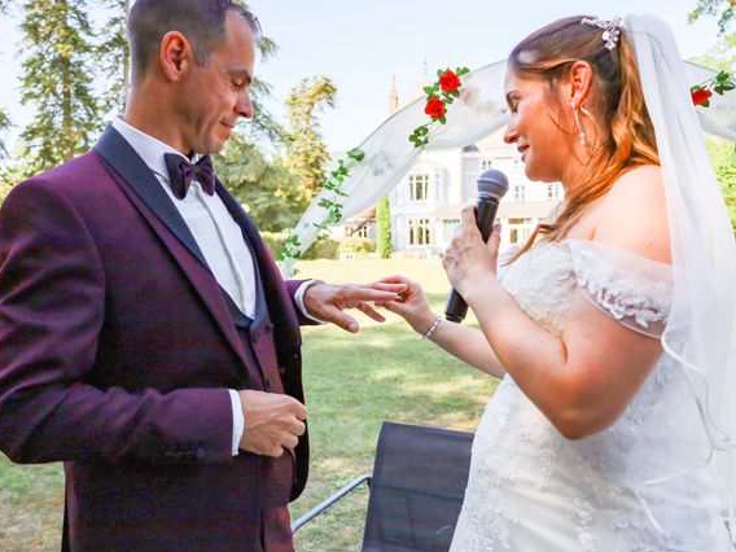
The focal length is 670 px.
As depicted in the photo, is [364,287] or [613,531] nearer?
[613,531]

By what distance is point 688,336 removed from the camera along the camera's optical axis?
4.93 ft

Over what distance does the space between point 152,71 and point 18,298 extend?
742 mm

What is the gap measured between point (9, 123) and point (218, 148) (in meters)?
18.5

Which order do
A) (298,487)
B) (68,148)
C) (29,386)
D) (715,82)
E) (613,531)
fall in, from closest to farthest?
(29,386)
(613,531)
(298,487)
(715,82)
(68,148)

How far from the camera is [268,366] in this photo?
1819mm

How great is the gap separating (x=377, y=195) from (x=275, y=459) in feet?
15.7

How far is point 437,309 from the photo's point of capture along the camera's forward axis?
14.8 metres

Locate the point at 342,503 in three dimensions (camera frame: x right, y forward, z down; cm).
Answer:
(-20, 547, 185)

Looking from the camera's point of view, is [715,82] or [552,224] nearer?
[552,224]

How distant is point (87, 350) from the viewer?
142 cm

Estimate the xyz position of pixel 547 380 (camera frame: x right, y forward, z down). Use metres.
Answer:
(0.39, 1.44, 0.23)

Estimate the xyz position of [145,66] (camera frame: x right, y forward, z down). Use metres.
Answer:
(-0.60, 1.82, -0.56)

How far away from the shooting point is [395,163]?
6318 mm

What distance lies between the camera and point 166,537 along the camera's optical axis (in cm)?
160

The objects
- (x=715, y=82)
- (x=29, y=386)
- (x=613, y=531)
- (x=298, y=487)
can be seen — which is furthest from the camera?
(x=715, y=82)

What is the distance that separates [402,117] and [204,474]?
16.8 feet

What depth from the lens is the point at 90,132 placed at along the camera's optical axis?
2451 cm

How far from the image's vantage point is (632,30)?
1.77 m

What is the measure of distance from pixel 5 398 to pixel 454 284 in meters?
1.03

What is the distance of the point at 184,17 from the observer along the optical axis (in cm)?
179

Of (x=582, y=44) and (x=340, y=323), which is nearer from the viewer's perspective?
(x=582, y=44)

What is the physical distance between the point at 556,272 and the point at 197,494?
1032 mm
